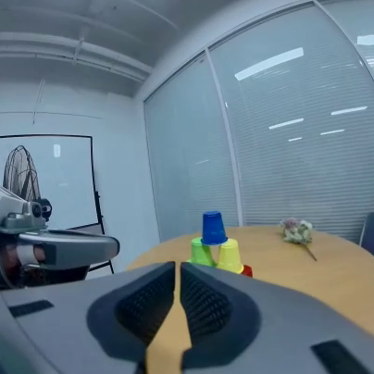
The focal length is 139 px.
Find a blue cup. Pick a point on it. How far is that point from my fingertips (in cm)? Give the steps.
Where the fingertips would meet: pixel (171, 256), depth ≈ 10.7 cm
Blue cup: pixel (213, 228), depth ≈ 33.6 cm
Ahead = object depth − fingertip depth = 33.6 − 10.7 = 22.9 cm
Right of the fingertips ≈ 9.0 cm
Down from the fingertips ≈ 4.1 cm
Distance = √(ahead² + right² + down²) = √(22.9² + 9.0² + 4.1²) = 24.9 cm
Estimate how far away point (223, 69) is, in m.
0.952
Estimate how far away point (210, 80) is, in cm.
105.3
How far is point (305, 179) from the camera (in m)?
0.680
